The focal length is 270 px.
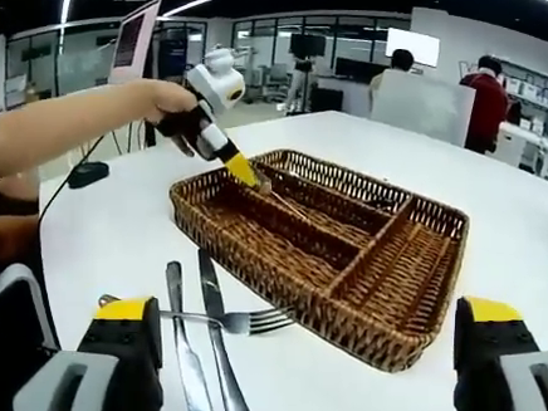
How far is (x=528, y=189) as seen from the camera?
0.586 meters

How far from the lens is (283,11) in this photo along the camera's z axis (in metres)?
4.757

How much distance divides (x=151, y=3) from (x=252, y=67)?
526.4 cm

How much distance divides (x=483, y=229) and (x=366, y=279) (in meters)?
0.303

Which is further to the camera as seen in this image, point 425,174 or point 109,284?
point 425,174

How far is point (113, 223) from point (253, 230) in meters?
0.215

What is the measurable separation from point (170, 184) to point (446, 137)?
1.065m

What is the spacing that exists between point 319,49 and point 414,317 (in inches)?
152.66

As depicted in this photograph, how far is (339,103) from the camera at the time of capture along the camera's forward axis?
4.040 metres

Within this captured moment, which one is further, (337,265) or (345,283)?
(337,265)

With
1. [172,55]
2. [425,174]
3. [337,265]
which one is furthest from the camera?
[172,55]

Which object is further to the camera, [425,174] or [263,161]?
[425,174]

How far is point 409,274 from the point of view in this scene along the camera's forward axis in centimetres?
28.1

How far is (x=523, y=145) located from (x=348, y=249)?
2.942m

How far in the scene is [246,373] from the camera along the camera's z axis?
180 mm

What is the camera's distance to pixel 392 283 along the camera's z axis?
0.888ft

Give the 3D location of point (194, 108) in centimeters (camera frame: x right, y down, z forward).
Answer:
(-10.6, -12.4, 32.0)

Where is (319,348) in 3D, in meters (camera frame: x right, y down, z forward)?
(0.037, 0.125, 0.206)

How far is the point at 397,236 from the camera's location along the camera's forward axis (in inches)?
13.44

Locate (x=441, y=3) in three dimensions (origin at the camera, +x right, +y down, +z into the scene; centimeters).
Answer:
(284.5, -354.9, 294.2)

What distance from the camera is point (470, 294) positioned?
0.808ft

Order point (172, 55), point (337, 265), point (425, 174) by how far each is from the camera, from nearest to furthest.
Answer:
point (337, 265)
point (425, 174)
point (172, 55)

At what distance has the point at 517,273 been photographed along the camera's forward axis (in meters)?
0.267
